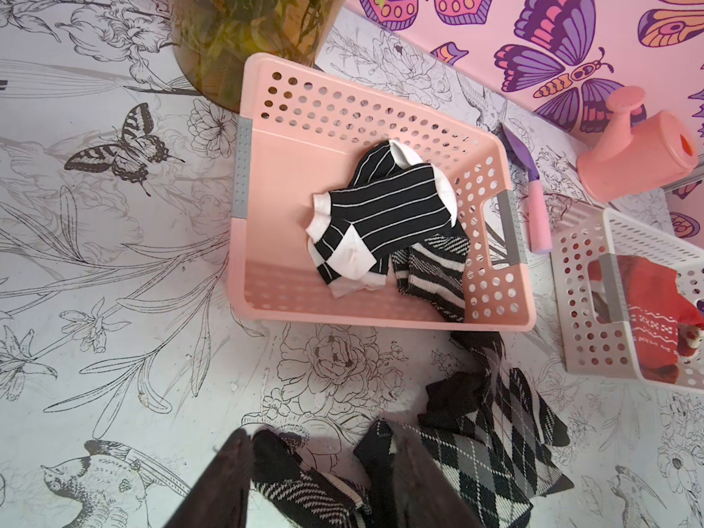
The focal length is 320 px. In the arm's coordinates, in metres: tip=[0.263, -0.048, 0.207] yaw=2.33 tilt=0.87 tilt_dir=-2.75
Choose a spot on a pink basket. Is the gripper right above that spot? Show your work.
Pink basket: pixel (313, 120)
Spot straight below the gripper: (234, 407)
Offset right in the picture ≈ 0.053 m
Offset up in the picture ≈ 0.260 m
Picture right, in the arm's axes = (cos(yaw), sin(yaw)) = (cos(2.33), sin(2.33)) = (-0.688, 0.725)
Picture up, in the arm's axes = (-sin(yaw), cos(yaw)) = (-0.725, -0.688)
Move = offset right × picture right + offset up × picture up = 0.053 × (-0.688, 0.725) + 0.260 × (-0.725, -0.688) = (-0.225, -0.140) m
New position = tip + move = (0.263, -0.048) + (-0.225, -0.140) = (0.038, -0.188) m
Distance to move = √((-0.225)² + (-0.140)²) = 0.265 m
Lined up (within 0.02 m)? 0.265 ≥ 0.02, so no
